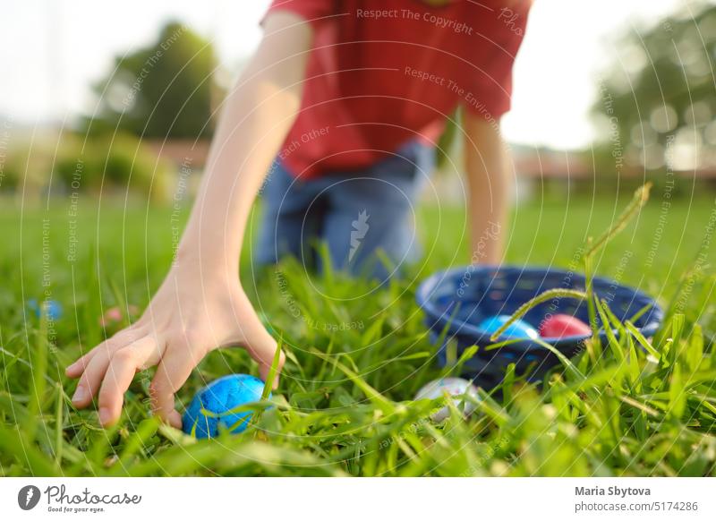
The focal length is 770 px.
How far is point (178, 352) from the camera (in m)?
0.451
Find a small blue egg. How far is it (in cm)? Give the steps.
Location: (221, 405)
Edges: (183, 431), (260, 380)
Apparent size = sqrt((260 - 183)^2 + (431 - 380)^2) = 92 px
True size ≈ 5.5 cm
Depth = focal length * true size / apparent size = 770 * 5.5 / 92 = 46.0 cm
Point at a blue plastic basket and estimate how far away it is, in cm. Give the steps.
Location: (506, 296)
Edges: (425, 318), (661, 311)
Apparent size = sqrt((661 - 425)^2 + (318 - 311)^2) = 236 px
True size ≈ 19.3 cm
Depth = focal length * true size / apparent size = 770 * 19.3 / 236 = 63.0 cm
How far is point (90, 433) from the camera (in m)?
0.442
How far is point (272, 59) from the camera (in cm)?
54.1
